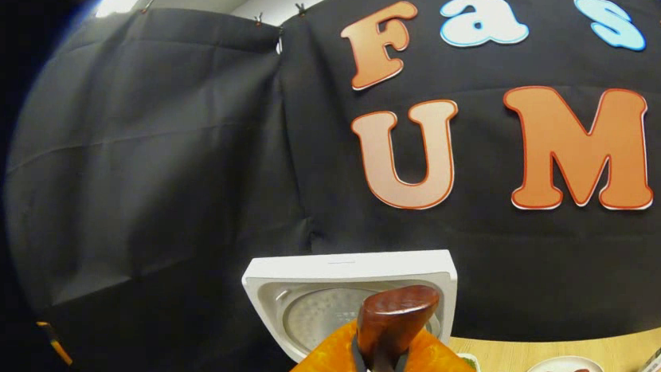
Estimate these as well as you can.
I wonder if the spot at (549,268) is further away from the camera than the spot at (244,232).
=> no
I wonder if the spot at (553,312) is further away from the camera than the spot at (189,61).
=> no
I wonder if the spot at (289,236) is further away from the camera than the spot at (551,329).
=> yes
